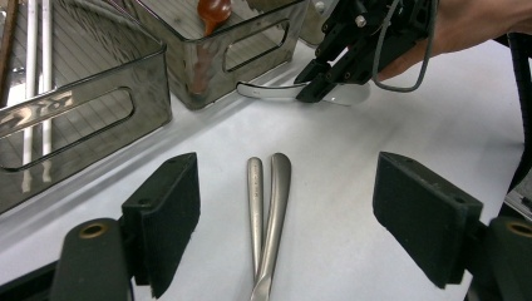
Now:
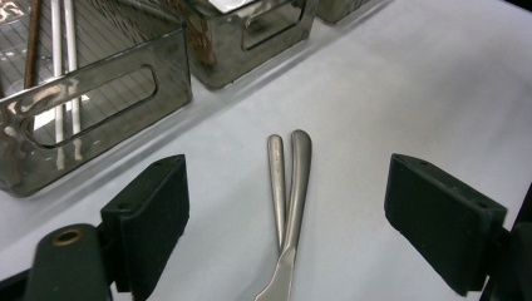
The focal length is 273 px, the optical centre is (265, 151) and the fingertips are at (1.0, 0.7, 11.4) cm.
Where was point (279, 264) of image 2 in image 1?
[254, 293]
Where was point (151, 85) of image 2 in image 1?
[129, 104]
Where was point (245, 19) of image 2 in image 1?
[227, 42]
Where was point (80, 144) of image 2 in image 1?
[50, 166]
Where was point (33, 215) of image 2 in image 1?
out of view
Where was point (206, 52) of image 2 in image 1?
[186, 74]
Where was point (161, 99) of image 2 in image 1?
[139, 119]
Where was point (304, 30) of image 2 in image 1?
[287, 52]
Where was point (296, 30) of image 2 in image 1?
[279, 52]
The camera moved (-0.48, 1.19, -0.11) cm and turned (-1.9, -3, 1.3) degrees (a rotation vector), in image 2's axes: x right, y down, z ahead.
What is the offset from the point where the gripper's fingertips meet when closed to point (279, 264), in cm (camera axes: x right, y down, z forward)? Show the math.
Same point in image 1: (254, 293)
Lens distortion: small
With the camera's turn undone = (254, 293) rotated by (1.9, 3, -1.3) degrees = (271, 282)
Disparity in y = 282 - 264 = 18 px
Pixels from centre = 282 - 151 = 131 px
Depth = (focal length * move down - pixels from centre * move ahead) / disparity = (273 * 1.19 - 131 * (-0.11)) / 18 = (324.87 - (-14.41)) / 18 = 339.28 / 18 = 18.8 cm
Right of the camera = (x - centre x) * depth / focal length = (279 - 265) * 18.8 / 273 = 1.0 cm
Down from the camera = (y - centre y) * depth / focal length = (264 - 151) * 18.8 / 273 = 7.8 cm
Offset = (right, down, depth) - fingertips = (1.0, 7.8, 18.8) - (1.0, 0.7, 11.4) = (0.0, 7.1, 7.4) cm
Between the fingers? no
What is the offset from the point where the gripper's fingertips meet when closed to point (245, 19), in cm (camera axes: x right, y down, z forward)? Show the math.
Same point in image 1: (227, 42)
Lens distortion: small
With the camera's turn undone = (227, 42) rotated by (1.9, 3, -1.3) degrees = (238, 33)
Disparity in y = 33 - 19 = 14 px
Pixels from centre = 33 - 151 = -118 px
Depth = (focal length * move down - pixels from centre * move ahead) / disparity = (273 * 1.19 - (-118) * (-0.11)) / 14 = (324.87 - 12.98) / 14 = 311.89 / 14 = 22.3 cm
Right of the camera = (x - centre x) * depth / focal length = (245 - 265) * 22.3 / 273 = -1.6 cm
Down from the camera = (y - centre y) * depth / focal length = (19 - 151) * 22.3 / 273 = -10.8 cm
Offset = (right, down, depth) - fingertips = (-1.6, -10.8, 22.3) - (1.0, 0.7, 11.4) = (-2.6, -11.5, 10.9) cm
Between the fingers? no
